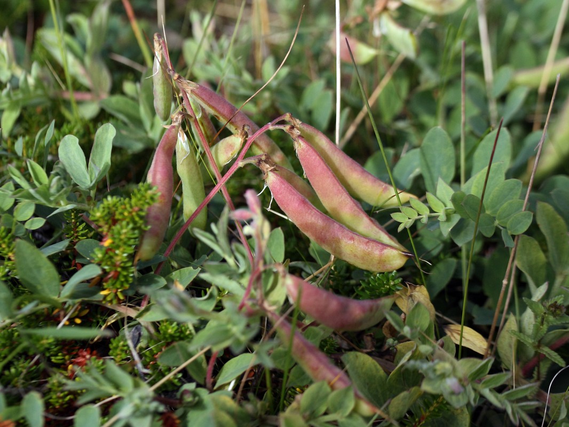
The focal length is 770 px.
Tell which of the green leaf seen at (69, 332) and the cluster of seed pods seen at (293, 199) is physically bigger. cluster of seed pods
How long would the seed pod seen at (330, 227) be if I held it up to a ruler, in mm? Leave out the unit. 46
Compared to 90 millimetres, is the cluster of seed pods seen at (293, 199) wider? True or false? false
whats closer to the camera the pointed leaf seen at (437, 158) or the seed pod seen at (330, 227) seed pod
